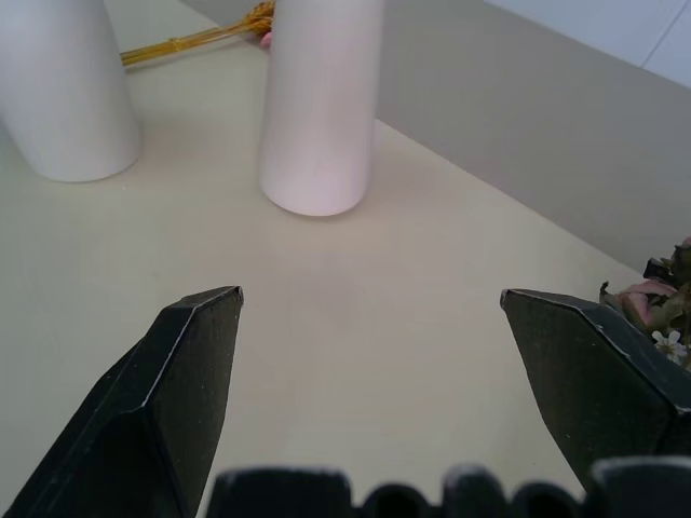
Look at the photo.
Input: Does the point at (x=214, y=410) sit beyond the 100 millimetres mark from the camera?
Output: no
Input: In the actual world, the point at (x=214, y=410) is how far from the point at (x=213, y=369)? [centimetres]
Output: 0.8
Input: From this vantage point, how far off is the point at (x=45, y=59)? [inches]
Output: 9.0
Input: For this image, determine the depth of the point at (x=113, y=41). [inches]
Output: 10.5
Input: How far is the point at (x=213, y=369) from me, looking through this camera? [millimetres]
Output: 81
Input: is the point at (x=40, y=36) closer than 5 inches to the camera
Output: no
